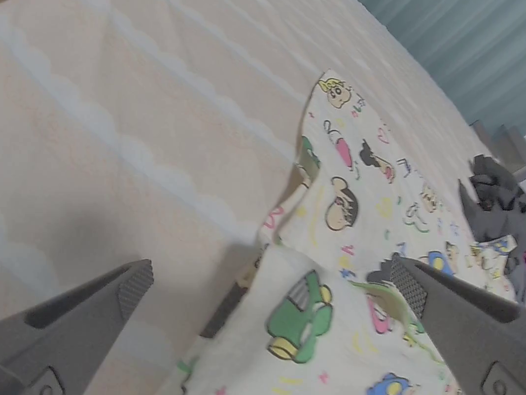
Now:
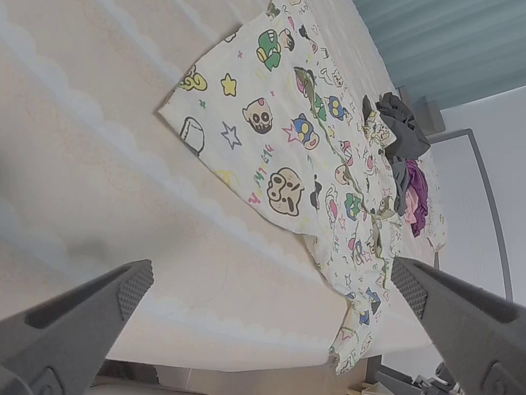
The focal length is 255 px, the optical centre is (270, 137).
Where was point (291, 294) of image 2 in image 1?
out of view
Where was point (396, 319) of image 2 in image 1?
out of view
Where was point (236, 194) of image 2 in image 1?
out of view
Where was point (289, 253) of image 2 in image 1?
out of view
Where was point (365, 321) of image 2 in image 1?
out of view
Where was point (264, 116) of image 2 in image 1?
out of view
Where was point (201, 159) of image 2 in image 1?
out of view
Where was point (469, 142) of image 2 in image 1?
out of view
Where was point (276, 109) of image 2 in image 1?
out of view
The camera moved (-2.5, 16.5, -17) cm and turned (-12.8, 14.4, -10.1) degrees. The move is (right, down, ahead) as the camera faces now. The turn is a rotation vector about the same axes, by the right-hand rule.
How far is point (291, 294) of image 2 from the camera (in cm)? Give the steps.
Match in image 1: out of view, so can't triangulate
Estimated depth: about 23.5 cm
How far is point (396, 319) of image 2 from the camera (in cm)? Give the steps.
Match in image 1: out of view, so can't triangulate
Estimated depth: about 49.4 cm
